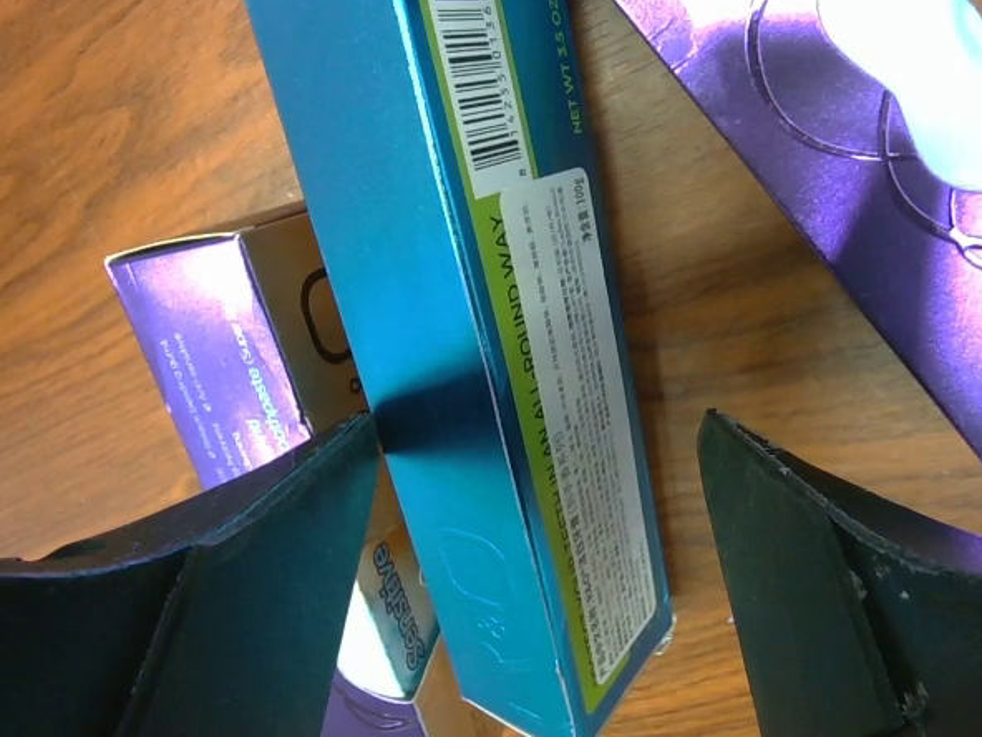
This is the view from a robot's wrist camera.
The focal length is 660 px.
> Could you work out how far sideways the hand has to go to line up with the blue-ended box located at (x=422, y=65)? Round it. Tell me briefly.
Something like 2 centimeters to the left.
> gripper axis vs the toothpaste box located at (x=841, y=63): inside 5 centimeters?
No
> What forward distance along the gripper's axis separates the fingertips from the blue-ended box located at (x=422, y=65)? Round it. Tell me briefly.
2 centimeters ahead.
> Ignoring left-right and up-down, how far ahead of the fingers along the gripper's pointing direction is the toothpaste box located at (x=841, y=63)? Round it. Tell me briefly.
1 centimeter more.
